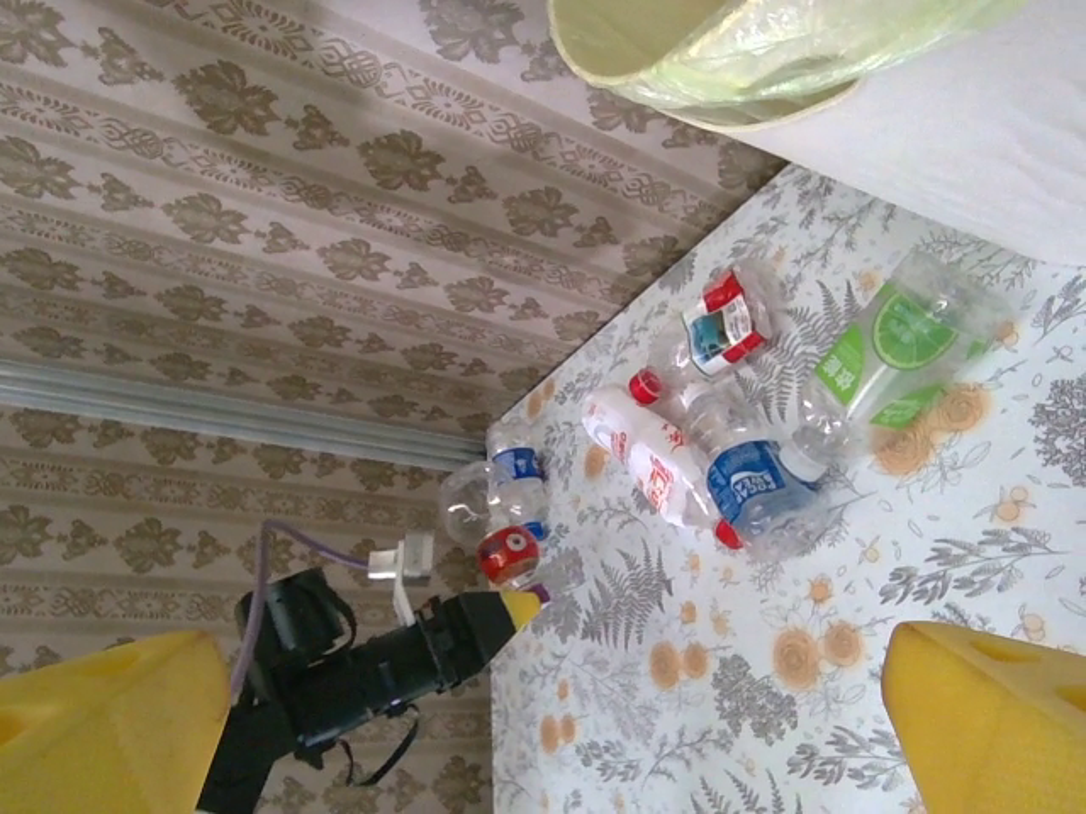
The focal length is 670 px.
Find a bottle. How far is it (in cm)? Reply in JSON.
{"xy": [518, 492], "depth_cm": 81.1}
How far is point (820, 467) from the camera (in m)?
0.45
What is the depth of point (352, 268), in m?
0.68
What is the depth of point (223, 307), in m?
0.72
